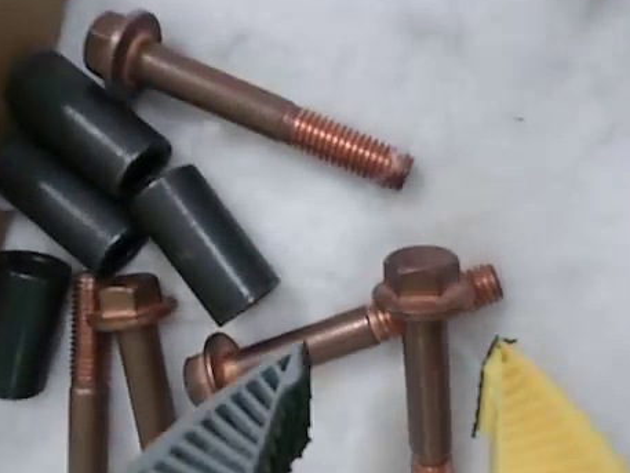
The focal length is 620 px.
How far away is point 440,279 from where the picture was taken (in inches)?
5.33

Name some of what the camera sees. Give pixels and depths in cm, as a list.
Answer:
- copper bolts (244, 95): 15.0 cm

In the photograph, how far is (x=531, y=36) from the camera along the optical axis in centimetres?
13.8

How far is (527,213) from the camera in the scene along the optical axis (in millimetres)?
142

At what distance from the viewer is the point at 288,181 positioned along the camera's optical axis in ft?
0.525

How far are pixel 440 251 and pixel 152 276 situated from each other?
0.075 m

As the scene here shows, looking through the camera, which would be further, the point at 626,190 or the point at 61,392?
the point at 61,392

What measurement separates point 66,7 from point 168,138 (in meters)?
0.042

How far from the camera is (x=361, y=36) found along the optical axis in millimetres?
150

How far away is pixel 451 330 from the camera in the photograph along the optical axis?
151 millimetres

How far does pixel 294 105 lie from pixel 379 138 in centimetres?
2.2

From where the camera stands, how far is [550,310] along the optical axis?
14.3cm

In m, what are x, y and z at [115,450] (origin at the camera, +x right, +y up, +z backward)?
(-0.058, -0.062, -0.183)

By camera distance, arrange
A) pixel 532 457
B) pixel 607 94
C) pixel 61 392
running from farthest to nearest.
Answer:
pixel 61 392, pixel 607 94, pixel 532 457

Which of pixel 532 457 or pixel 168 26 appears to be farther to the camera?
pixel 168 26

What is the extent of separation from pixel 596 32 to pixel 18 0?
12.9 centimetres

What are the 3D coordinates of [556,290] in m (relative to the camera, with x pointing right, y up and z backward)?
(0.056, -0.012, -0.142)

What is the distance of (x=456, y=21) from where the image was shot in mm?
143
